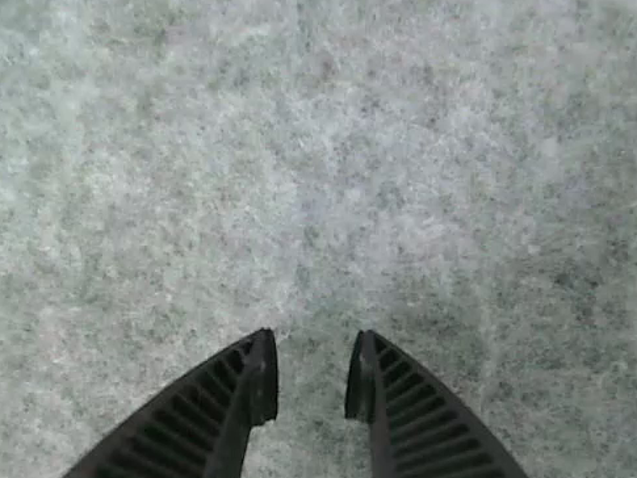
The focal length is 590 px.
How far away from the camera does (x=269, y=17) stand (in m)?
0.146

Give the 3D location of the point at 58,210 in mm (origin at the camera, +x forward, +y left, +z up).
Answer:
(141, 62, 7)

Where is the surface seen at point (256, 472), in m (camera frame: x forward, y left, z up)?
(0.135, 0.014, -0.053)

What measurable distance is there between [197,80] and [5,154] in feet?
0.162

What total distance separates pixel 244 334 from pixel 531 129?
0.082 metres

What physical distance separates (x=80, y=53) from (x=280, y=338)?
0.278ft

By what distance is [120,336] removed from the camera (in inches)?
5.42

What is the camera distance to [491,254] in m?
0.139

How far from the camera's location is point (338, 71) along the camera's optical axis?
0.474 ft

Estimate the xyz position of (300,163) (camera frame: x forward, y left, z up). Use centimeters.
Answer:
(14.2, 0.4, 1.8)

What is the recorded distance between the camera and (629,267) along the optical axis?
138 millimetres

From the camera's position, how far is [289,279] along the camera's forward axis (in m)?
0.139

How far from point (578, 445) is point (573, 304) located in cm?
3.1

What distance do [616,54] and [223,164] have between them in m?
0.096

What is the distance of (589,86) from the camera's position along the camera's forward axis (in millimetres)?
143

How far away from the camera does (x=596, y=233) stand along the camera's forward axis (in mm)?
139

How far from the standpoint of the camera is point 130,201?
14.1 centimetres
